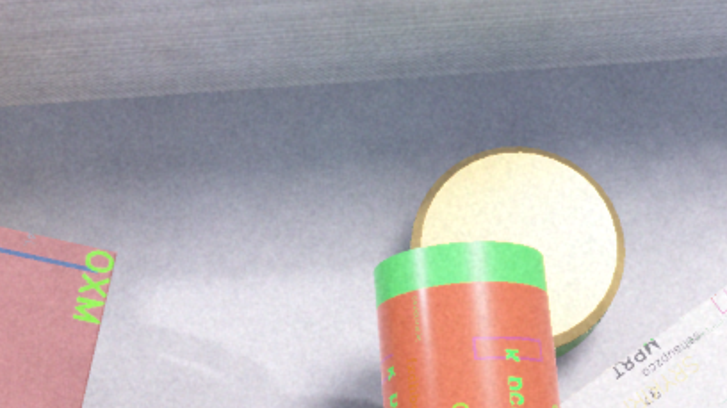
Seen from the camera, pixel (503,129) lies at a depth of 69.7 centimeters.
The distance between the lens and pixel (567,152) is 69.4 centimeters.
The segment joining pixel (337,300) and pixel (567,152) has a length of 11.6 centimeters.
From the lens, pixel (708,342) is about 63.1 centimeters away.
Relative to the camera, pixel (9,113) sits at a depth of 69.9 centimeters.
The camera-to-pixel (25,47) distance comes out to 64.0 centimeters.
